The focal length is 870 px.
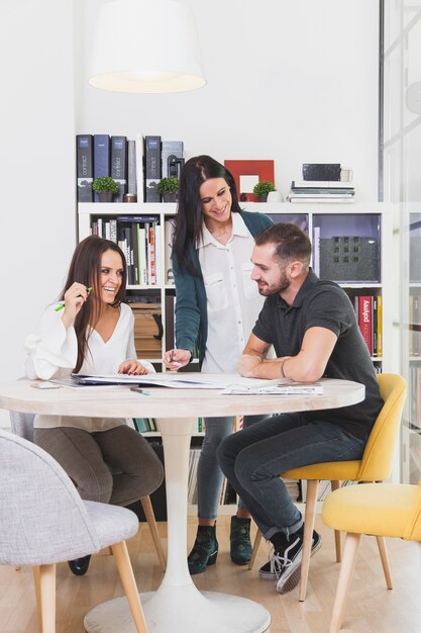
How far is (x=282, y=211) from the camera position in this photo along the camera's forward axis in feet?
14.0

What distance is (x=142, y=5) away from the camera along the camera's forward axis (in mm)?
2498

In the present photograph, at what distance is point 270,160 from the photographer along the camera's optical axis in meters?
4.52

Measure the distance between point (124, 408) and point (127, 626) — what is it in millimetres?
895

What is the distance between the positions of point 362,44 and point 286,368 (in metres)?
2.59

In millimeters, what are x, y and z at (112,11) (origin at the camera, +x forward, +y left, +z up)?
(2525, 285, 885)

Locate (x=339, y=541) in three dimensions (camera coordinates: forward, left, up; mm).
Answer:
(3383, -503, -875)

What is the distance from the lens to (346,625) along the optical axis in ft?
8.77

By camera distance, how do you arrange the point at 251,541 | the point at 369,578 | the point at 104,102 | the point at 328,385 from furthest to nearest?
the point at 104,102 > the point at 251,541 > the point at 369,578 > the point at 328,385

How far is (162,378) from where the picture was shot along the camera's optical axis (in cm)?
262

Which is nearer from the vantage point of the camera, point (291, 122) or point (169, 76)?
point (169, 76)

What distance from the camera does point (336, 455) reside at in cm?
284

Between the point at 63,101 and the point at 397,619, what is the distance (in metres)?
2.84

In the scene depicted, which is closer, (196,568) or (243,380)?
(243,380)

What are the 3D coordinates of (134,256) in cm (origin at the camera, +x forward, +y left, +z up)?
(427, 37, 29)

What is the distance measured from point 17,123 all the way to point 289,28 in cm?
151

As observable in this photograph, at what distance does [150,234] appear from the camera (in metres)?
4.26

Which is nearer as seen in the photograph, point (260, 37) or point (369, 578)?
point (369, 578)

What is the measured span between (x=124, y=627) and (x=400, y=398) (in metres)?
1.11

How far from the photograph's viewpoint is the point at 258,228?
341 cm

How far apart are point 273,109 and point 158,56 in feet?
7.11

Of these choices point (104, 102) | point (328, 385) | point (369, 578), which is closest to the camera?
point (328, 385)

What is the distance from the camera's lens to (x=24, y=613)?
2832mm
